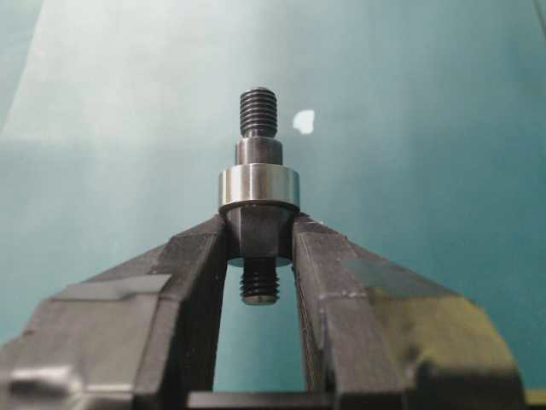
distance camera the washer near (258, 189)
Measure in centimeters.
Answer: About 15.5cm
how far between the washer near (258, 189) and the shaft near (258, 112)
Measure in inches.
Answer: About 1.0in
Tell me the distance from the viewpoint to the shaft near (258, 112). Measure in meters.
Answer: About 0.165m
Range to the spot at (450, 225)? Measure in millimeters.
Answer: About 266mm
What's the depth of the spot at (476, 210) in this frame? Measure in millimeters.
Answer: About 263mm
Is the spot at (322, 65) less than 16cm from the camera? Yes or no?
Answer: No
